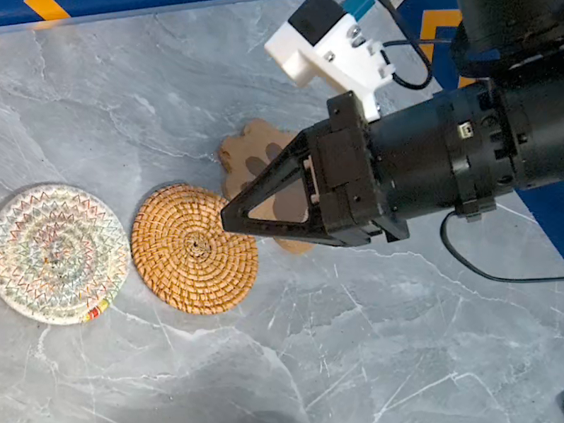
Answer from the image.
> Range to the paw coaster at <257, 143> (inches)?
18.4 in
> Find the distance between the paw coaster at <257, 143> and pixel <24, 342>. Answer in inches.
10.7 in
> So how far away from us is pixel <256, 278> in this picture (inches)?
15.9 in
